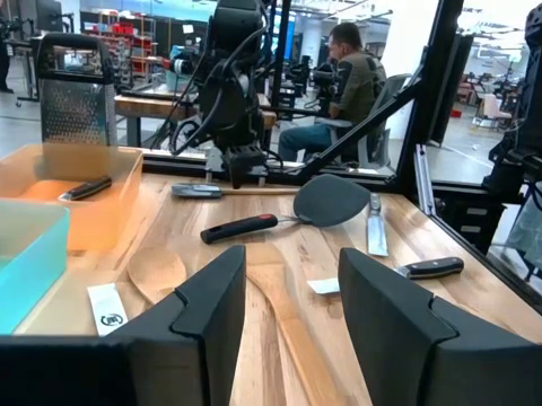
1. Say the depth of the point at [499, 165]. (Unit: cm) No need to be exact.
85cm.
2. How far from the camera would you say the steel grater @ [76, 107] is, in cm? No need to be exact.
62cm.
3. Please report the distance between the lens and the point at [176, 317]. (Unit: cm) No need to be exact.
7cm.
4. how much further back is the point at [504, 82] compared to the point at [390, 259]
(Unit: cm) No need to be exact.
313cm.
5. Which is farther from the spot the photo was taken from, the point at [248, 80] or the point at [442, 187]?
The point at [442, 187].
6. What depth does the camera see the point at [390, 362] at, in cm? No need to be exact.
8cm.
